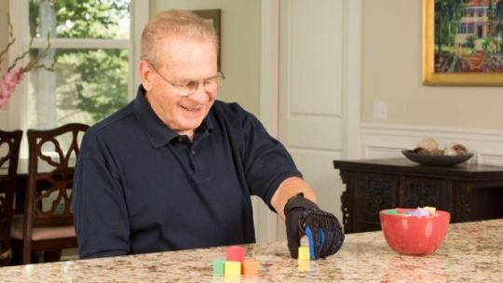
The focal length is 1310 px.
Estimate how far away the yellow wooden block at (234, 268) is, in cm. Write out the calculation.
Edge pixels: (224, 269), (241, 269)
Real size ≈ 3.0 cm
Apparent size = 241 − 224 = 17 px
Depth = focal length × real size / apparent size = 1310 × 3.0 / 17 = 231.2 cm
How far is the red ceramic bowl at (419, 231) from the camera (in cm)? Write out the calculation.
Edge pixels: (379, 220), (449, 224)
Real size ≈ 13.5 cm
Apparent size = √((449 − 379)² + (224 − 220)²) = 70 px
Depth = focal length × real size / apparent size = 1310 × 13.5 / 70 = 252.6 cm
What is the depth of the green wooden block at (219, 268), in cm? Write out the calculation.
Edge pixels: (219, 259), (219, 275)
Real size ≈ 3.0 cm
Apparent size = 275 − 259 = 16 px
Depth = focal length × real size / apparent size = 1310 × 3.0 / 16 = 245.6 cm
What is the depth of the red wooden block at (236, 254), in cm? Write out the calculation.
Edge pixels: (226, 253), (245, 253)
Real size ≈ 3.6 cm
Apparent size = 245 − 226 = 19 px
Depth = focal length × real size / apparent size = 1310 × 3.6 / 19 = 248.2 cm
